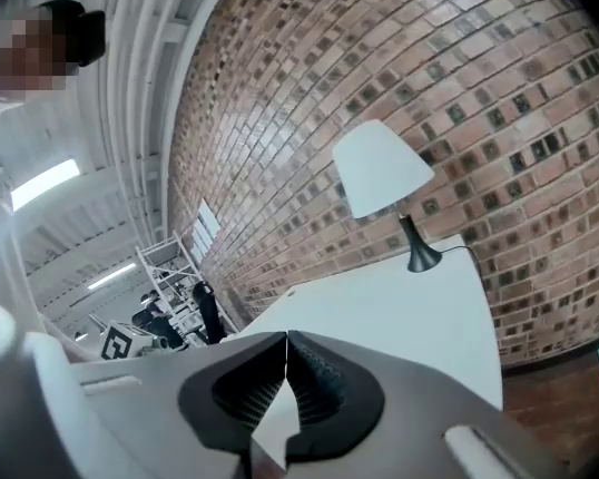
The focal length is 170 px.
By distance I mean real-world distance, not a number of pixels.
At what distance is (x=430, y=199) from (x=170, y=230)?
3.380 metres

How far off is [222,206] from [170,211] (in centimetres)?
167.0

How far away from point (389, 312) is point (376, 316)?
2.8 centimetres

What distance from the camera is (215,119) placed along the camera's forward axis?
790 millimetres

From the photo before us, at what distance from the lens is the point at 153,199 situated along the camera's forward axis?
2.377m

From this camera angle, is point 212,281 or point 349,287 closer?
point 349,287

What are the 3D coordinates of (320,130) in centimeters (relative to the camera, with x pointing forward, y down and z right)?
(52.6, -37.4, 7.5)

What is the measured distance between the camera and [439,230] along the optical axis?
0.428 meters

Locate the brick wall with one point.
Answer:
(464,68)

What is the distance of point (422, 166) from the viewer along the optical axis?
28.8cm

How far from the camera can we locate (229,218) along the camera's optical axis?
1083 millimetres

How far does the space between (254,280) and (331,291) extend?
78.6cm

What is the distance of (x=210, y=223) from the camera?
4.273 ft

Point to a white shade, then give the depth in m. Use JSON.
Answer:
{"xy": [381, 172], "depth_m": 0.307}

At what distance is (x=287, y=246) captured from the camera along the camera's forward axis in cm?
85.0

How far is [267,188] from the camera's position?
77.3cm

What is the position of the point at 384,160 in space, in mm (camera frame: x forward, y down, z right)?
(299, -154, 168)

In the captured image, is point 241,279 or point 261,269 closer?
point 261,269

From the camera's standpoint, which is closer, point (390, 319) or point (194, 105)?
point (390, 319)
